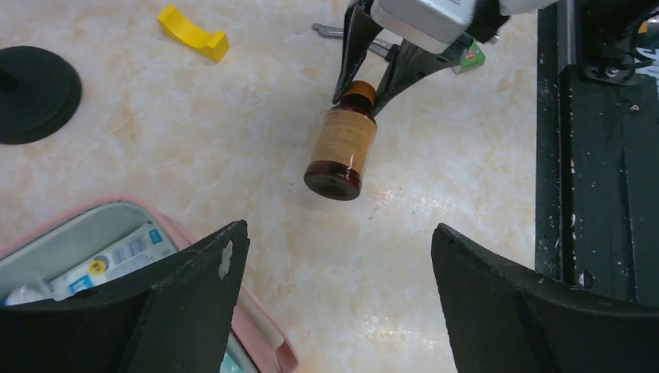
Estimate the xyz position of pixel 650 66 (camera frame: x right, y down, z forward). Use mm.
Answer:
(418, -156, 436)

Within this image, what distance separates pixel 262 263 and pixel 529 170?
12.19 inches

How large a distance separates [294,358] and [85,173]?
0.274m

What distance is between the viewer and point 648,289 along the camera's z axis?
0.344 m

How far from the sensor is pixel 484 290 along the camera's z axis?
0.094m

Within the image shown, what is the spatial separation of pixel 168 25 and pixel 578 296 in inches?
17.35

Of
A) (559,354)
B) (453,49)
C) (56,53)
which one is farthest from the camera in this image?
(56,53)

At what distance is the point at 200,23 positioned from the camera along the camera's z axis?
413mm

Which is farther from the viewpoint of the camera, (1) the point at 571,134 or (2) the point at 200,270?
(1) the point at 571,134

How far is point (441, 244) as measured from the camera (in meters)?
0.133

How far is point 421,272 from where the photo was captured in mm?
340

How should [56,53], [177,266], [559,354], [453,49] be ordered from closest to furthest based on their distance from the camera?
[559,354] → [177,266] → [453,49] → [56,53]

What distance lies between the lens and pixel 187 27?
0.394 m

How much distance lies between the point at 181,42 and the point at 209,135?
0.408 ft

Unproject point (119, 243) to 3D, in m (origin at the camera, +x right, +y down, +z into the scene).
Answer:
(-0.182, 0.049, 0.300)

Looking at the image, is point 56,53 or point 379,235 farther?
point 56,53

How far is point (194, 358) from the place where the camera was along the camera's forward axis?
3.81 inches

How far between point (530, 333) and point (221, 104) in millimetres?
370

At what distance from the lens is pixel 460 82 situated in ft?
1.359

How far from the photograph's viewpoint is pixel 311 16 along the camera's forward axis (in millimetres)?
429

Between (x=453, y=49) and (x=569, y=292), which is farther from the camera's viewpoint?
(x=453, y=49)

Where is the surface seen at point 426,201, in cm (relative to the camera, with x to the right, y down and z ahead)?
(10.3, 1.6, 36.4)

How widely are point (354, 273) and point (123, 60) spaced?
0.348m
